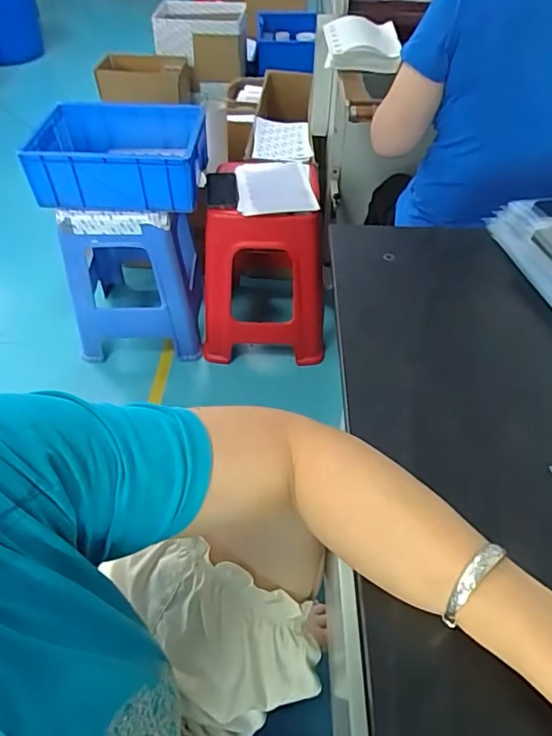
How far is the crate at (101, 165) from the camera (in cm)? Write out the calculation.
Edges: (18, 155), (207, 160)
Actual span ≈ 48.8 cm
Span in pixels = √((207 - 18)² + (160 - 155)²) = 189 px
Focal length ≈ 520 px
Distance from the camera = focal length × actual span / span in pixels = 520 × 48.8 / 189 = 134.3 cm
